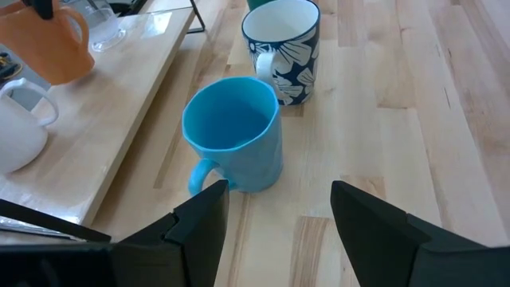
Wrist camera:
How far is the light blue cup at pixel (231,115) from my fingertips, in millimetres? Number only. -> 182
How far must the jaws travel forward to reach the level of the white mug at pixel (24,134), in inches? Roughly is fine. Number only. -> 7
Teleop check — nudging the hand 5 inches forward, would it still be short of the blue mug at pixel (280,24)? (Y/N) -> Y.
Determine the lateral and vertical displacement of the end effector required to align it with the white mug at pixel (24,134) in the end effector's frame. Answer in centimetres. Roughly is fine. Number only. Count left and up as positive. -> (+28, -3)
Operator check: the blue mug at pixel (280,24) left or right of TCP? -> right
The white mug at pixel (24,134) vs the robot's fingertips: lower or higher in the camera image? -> Higher.
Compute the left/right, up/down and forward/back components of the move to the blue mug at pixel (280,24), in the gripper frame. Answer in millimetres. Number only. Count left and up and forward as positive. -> (-17, +87, +241)
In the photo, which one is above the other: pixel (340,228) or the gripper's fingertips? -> The gripper's fingertips.
